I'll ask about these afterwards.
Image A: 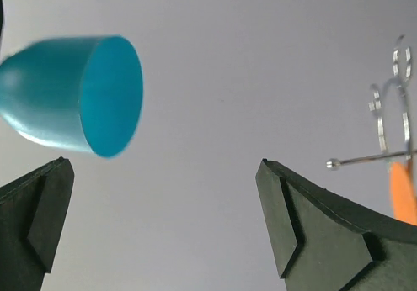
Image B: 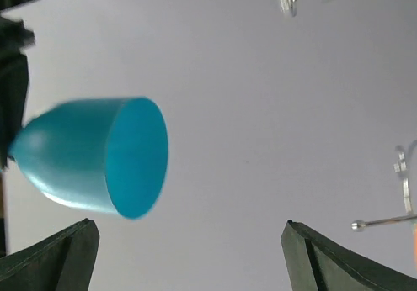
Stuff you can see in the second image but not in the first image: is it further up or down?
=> up
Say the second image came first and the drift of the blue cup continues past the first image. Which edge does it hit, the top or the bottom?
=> the top
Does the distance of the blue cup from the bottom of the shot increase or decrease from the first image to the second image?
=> decrease
